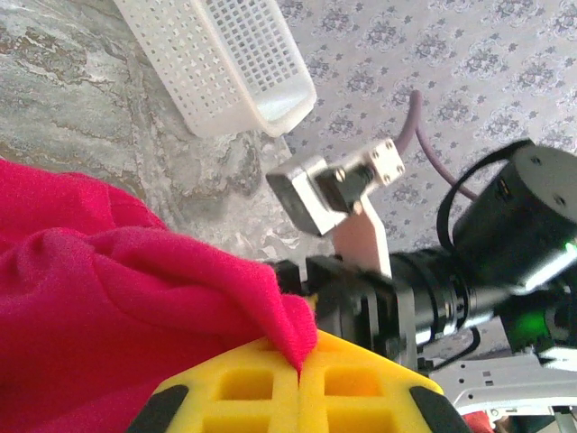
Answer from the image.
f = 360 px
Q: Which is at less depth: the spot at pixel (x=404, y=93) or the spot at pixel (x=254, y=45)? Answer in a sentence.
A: Comparing the spot at pixel (x=404, y=93) and the spot at pixel (x=254, y=45), the smaller distance from the camera belongs to the spot at pixel (x=254, y=45).
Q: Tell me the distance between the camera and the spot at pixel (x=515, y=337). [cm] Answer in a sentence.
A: Seen from the camera, the spot at pixel (x=515, y=337) lies at a depth of 23.0 centimetres.
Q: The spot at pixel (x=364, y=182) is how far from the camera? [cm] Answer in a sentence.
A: From the viewpoint of this photo, the spot at pixel (x=364, y=182) is 17.7 centimetres away.
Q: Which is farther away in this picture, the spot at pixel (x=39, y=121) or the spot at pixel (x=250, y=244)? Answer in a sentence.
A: Comparing the spot at pixel (x=250, y=244) and the spot at pixel (x=39, y=121), the more distant object is the spot at pixel (x=250, y=244).
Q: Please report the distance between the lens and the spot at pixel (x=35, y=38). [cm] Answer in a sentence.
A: Measured from the camera, the spot at pixel (x=35, y=38) is 28.2 centimetres away.
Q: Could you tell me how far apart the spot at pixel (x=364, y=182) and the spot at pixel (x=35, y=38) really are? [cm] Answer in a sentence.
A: The spot at pixel (x=364, y=182) and the spot at pixel (x=35, y=38) sit about 29.3 centimetres from each other.
